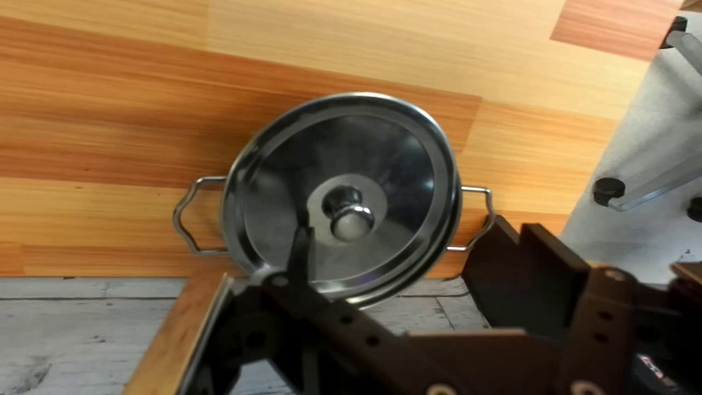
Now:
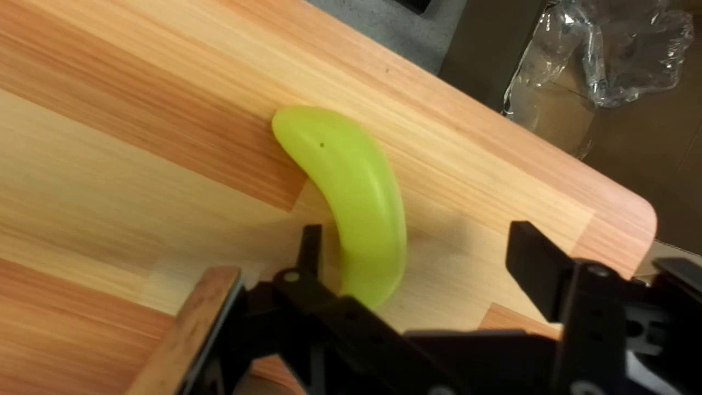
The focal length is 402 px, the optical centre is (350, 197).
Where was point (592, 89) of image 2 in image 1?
out of view
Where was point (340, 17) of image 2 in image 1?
out of view
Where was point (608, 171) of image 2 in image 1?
out of view
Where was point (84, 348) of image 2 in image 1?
[175, 115]
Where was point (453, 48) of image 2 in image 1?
out of view
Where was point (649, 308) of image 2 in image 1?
on the gripper
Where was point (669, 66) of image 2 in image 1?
out of view
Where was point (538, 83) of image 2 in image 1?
out of view
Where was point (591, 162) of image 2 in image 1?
out of view
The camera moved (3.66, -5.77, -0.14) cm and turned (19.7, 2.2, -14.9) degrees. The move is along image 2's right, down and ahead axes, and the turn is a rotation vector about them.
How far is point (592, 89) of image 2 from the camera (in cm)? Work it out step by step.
Same point in image 1: out of view, so can't triangulate
Depth by eye ≈ 81.0 cm
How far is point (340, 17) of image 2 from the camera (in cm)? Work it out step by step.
Same point in image 1: out of view, so can't triangulate
Depth by eye ≈ 71.6 cm
